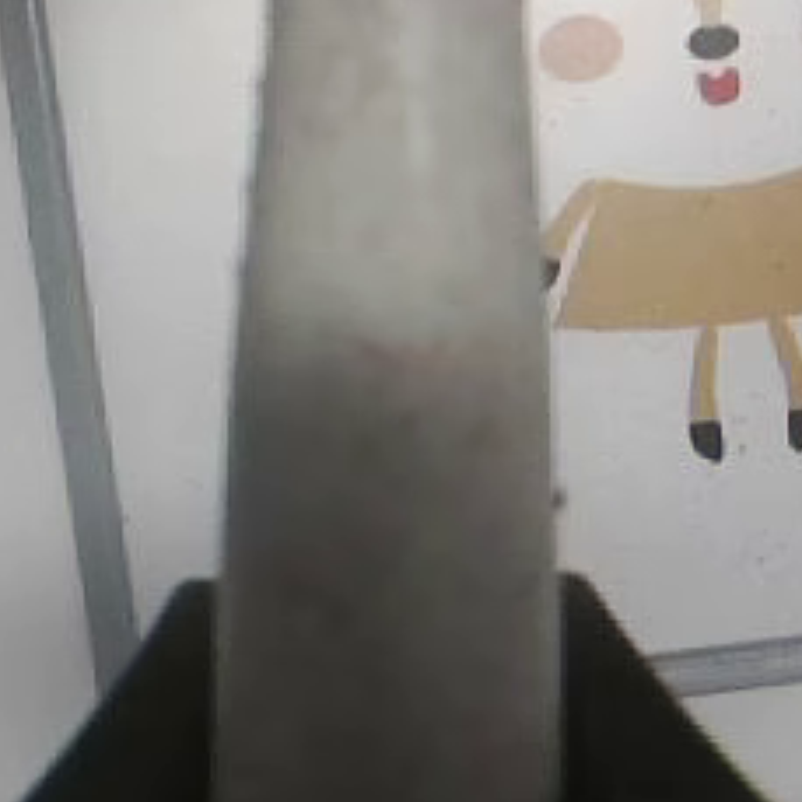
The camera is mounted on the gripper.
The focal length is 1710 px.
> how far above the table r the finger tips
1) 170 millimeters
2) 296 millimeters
1
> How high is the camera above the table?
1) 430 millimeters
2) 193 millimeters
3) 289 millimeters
3
